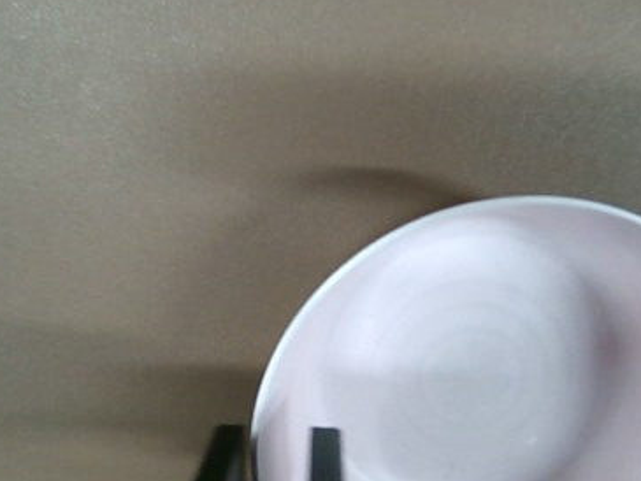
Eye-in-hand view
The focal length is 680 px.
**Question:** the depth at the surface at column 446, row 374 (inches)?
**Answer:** approximately 7.2 inches

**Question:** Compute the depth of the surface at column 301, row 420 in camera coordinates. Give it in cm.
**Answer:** approximately 16.7 centimeters

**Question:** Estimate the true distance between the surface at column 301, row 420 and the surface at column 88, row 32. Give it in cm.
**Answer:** approximately 11.2 centimeters

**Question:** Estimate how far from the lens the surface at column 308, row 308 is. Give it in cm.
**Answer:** approximately 14.2 centimeters

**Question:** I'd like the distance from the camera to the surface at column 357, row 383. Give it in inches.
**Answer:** approximately 7.1 inches

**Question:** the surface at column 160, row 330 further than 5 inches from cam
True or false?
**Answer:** true

